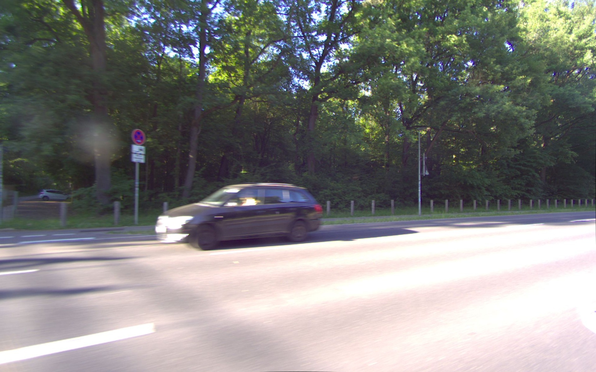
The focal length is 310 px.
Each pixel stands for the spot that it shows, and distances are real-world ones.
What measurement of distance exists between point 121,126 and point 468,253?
1468 centimetres

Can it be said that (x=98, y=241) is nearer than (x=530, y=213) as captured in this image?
Yes

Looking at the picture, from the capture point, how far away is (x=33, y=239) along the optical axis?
298 inches

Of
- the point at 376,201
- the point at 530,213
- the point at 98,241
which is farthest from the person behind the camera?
the point at 376,201

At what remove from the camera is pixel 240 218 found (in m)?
7.41

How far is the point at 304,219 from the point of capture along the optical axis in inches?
324

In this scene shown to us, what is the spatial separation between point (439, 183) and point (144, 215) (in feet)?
75.5

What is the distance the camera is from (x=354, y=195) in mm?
20484

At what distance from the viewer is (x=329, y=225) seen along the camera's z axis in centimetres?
867

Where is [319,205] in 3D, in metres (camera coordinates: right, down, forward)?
(0.55, 0.46, 8.52)

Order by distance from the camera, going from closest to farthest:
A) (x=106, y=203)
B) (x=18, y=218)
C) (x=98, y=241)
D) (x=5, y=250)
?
(x=5, y=250), (x=98, y=241), (x=18, y=218), (x=106, y=203)

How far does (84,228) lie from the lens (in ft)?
34.0

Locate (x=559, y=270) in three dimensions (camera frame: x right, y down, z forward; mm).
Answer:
(4800, 1463, 5654)

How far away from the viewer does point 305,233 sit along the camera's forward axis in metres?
8.94

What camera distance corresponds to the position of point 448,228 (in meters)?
10.8

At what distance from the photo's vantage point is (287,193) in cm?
852

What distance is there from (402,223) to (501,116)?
11.0m

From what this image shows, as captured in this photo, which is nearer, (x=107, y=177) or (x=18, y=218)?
(x=18, y=218)

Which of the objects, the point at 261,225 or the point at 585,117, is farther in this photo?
the point at 585,117

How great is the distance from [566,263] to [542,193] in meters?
36.6

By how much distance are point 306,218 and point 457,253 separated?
3682 mm

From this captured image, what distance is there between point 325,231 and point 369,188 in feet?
48.7

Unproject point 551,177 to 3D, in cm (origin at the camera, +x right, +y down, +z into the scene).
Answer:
(2927, -126, 3556)
